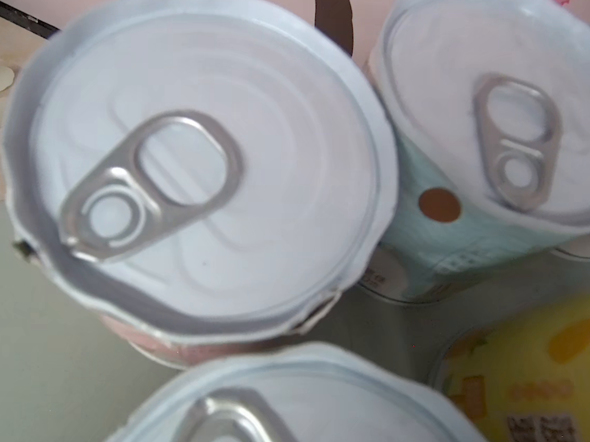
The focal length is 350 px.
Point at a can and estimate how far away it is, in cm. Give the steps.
Pixel: (199, 147)
Edges: (43, 46), (350, 286)
Size in pixels = √((350 - 43)² + (286 - 46)²) = 390 px
True size ≈ 7.4 cm
Depth = focal length · true size / size in pixels = 350 · 7.4 / 390 = 6.6 cm
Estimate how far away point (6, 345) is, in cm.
10.6
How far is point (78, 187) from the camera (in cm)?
6.2
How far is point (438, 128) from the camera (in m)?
0.080
